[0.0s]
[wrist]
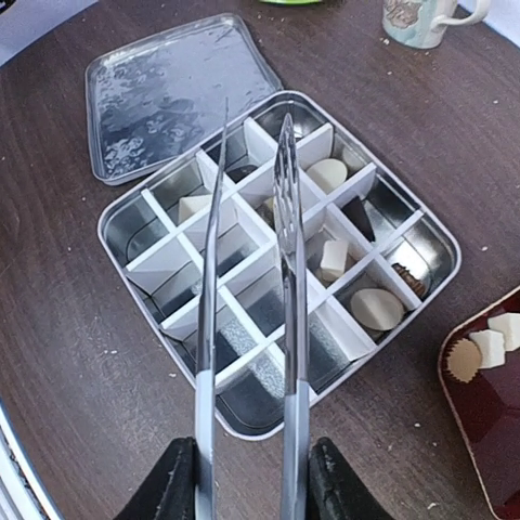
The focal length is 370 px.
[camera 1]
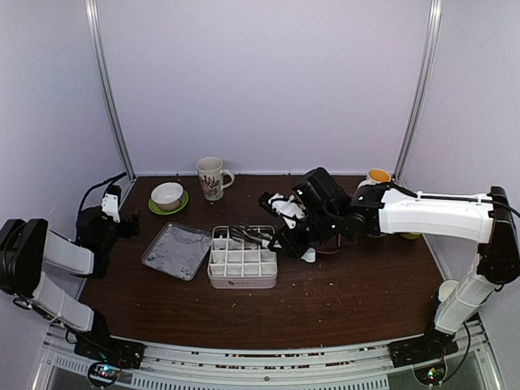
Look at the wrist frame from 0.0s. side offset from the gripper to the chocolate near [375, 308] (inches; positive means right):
+3.3
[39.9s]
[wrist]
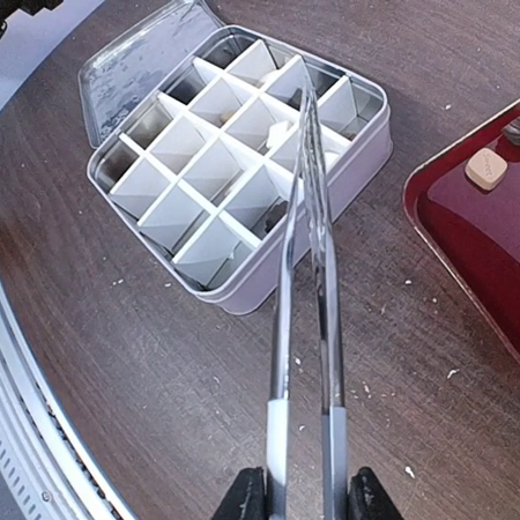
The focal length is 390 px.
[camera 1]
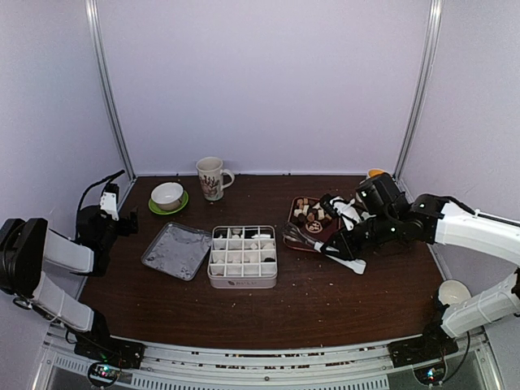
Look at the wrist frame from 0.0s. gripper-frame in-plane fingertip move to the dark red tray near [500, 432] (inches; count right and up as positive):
+7.6, -4.8
